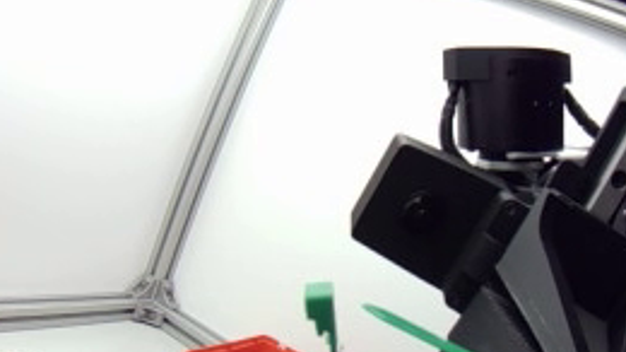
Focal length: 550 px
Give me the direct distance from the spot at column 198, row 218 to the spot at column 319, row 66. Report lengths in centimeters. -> 35.3 cm or so.
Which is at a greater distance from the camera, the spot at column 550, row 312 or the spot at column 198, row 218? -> The spot at column 198, row 218, it's more distant.
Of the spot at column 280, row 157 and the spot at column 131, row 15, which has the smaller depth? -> The nearer one is the spot at column 131, row 15.
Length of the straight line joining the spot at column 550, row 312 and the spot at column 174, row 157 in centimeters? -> 88.8 cm
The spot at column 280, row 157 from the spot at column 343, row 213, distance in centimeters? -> Around 15.3 cm.
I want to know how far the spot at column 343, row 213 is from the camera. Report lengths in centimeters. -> I'd say 87.7 cm.
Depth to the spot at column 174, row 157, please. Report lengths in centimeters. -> Its depth is about 95.8 cm.
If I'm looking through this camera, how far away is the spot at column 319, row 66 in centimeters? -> Approximately 93.7 cm.
